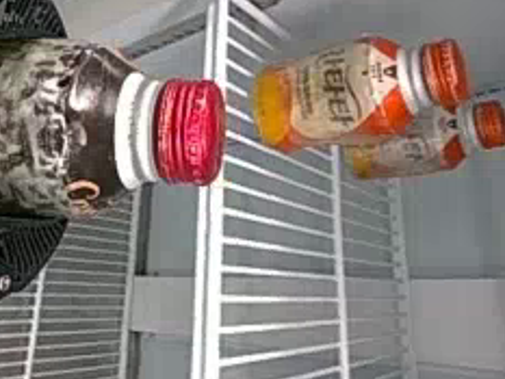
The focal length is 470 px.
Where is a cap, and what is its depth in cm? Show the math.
Position in the image: (445, 72)
Endpoints: (437, 41), (453, 106)
Size in the image = sqrt((453 - 437)**2 + (106 - 41)**2) = 67 px
Real size ~ 3.9 cm
Distance = focal length * real size / size in the image = 470 * 3.9 / 67 = 27.4 cm
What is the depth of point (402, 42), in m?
0.415
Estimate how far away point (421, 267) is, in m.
0.521
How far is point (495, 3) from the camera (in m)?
0.357
